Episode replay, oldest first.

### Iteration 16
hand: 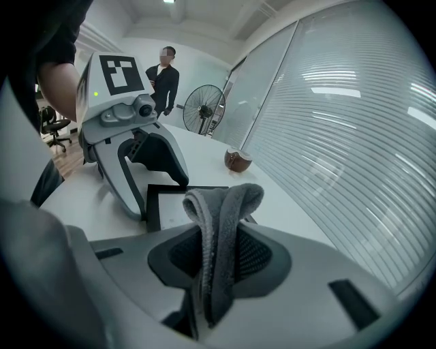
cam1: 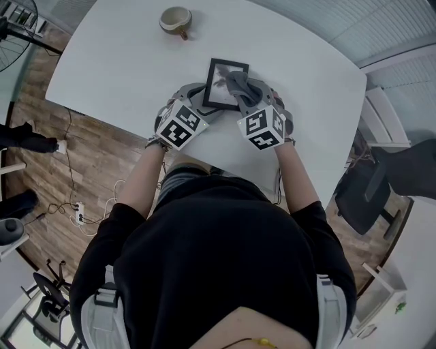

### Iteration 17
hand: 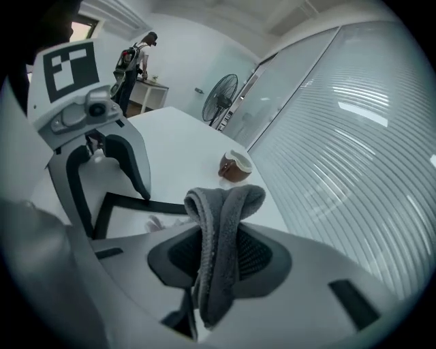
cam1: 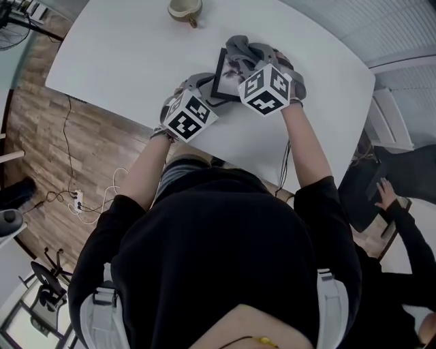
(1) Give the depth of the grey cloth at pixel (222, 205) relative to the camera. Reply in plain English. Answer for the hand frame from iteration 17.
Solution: Its depth is about 0.095 m.
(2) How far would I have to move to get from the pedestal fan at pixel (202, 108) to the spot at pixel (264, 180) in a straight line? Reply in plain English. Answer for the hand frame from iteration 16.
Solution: Roughly 1.423 m.
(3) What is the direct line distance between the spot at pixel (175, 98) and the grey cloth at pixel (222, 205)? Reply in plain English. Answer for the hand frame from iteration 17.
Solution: 2.666 m or so.
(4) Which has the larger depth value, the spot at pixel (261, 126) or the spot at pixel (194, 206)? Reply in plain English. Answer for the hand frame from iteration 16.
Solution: The spot at pixel (261, 126) lies farther out.
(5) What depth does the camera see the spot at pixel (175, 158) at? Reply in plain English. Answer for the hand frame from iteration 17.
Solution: It's 0.240 m away.
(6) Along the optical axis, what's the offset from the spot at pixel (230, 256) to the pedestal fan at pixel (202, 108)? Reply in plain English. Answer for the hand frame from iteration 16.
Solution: It's 1.275 m deeper.
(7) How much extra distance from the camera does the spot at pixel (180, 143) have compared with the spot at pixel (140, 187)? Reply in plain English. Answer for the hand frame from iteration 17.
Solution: About 0.197 m further away.
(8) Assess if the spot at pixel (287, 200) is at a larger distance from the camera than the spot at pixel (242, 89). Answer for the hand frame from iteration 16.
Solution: No
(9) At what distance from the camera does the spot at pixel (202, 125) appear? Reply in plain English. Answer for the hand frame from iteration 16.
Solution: It's roughly 1.509 m from the lens.
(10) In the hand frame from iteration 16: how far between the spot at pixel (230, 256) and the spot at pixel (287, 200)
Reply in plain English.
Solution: About 0.349 m, straight-line.
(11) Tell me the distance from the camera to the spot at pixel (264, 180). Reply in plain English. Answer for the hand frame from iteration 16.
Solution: Its depth is about 0.411 m.
